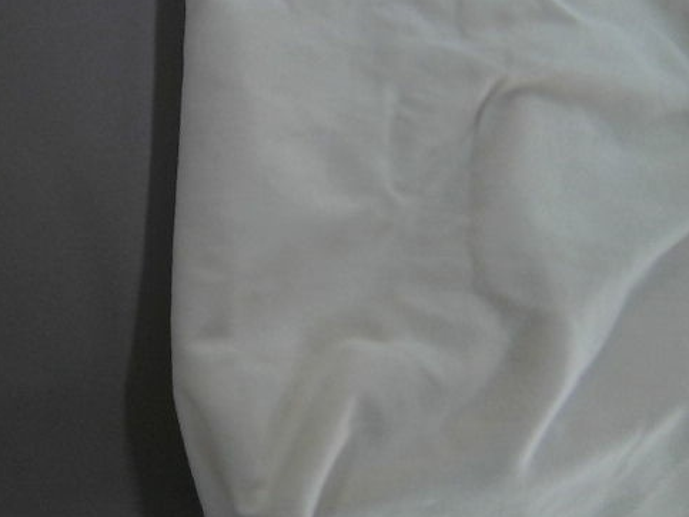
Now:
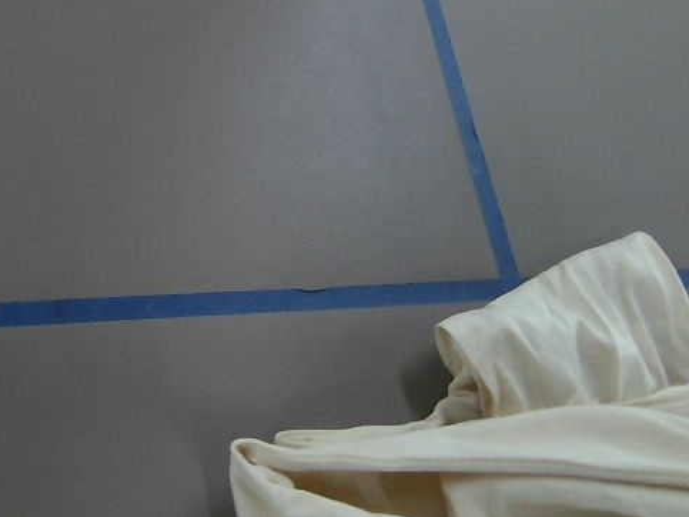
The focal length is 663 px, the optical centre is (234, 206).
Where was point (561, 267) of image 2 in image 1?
out of view
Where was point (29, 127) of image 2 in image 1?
out of view
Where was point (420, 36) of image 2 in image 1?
out of view
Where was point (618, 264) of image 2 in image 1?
out of view
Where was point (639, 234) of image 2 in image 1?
out of view
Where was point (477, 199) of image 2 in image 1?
out of view
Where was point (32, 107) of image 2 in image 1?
out of view
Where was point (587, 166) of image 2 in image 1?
out of view
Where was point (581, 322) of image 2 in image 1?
out of view
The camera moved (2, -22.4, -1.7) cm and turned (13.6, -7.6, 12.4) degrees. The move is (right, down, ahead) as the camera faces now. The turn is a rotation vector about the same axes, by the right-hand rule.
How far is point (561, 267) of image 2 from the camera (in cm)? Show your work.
In image 1: out of view, so can't triangulate
Estimated depth: about 30.8 cm
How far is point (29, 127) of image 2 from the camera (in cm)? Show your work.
In image 1: out of view, so can't triangulate
Estimated depth: about 29.7 cm
